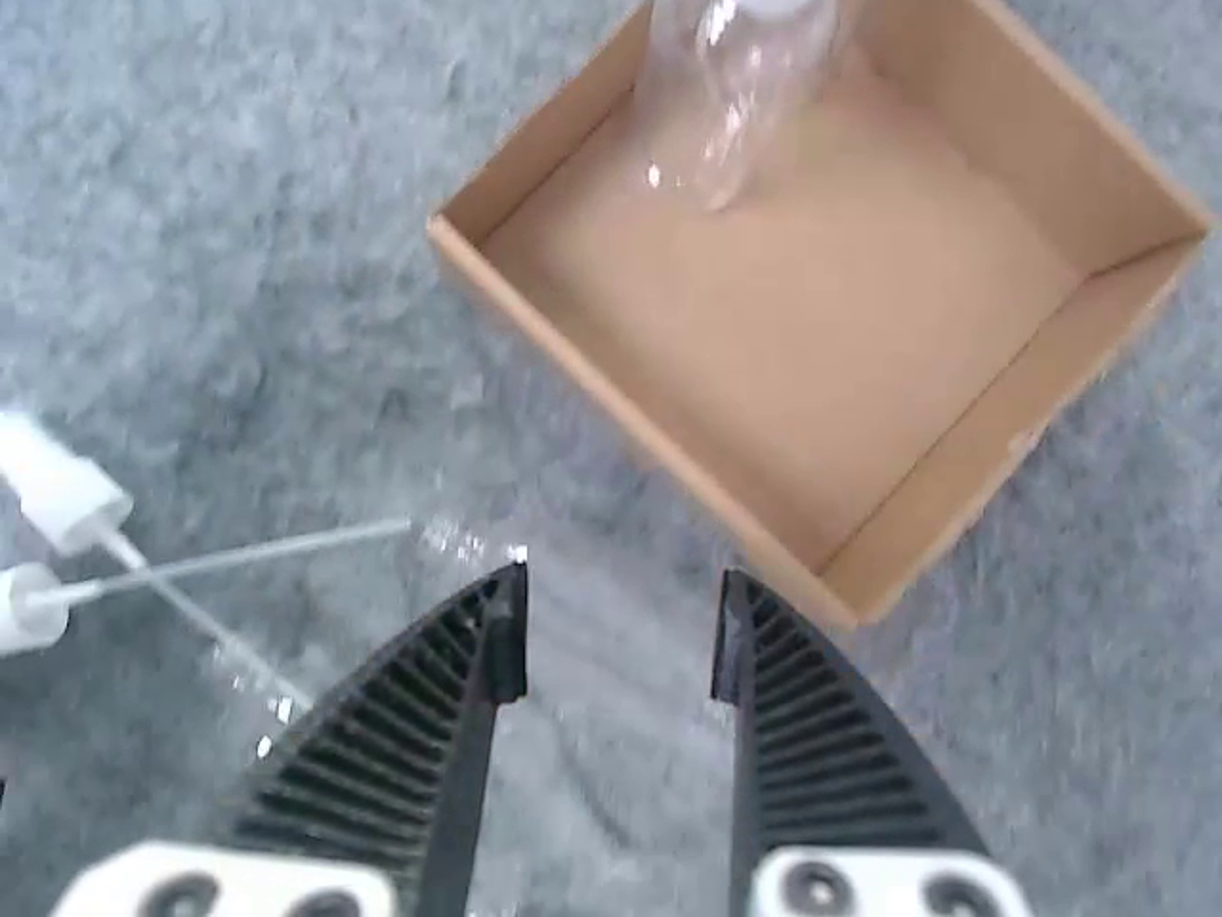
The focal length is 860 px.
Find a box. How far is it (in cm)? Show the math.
Position in the image: (631, 430)
Opposite edges: (633, 438), (1037, 38)
Size in pixels = √((1037 − 633)² + (438 − 38)²) = 569 px
Actual size ≈ 16.4 cm
Depth = focal length × actual size ÷ size in pixels = 860 × 16.4 ÷ 569 = 24.8 cm
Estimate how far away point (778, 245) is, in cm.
28.6
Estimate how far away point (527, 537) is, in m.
0.271
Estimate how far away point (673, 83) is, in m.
0.275
